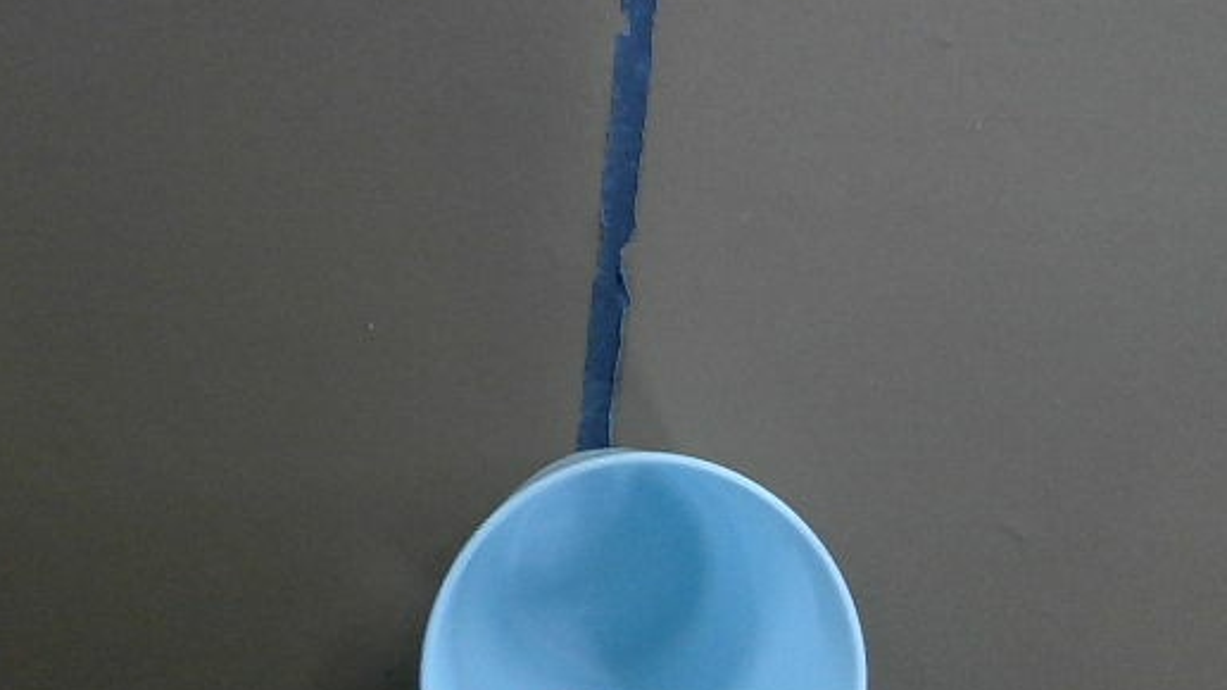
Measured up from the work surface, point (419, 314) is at zero millimetres.
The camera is two hundred seventy-seven millimetres above the work surface.
